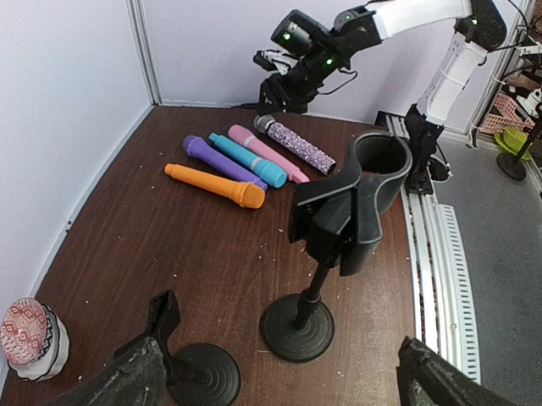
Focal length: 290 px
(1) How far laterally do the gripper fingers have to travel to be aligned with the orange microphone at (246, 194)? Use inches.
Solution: Left 2.6 inches.
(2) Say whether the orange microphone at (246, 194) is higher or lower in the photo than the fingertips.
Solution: Higher.
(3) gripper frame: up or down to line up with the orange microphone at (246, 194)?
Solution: Down.
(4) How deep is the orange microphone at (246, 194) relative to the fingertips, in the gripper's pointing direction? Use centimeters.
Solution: 42.8 centimeters.
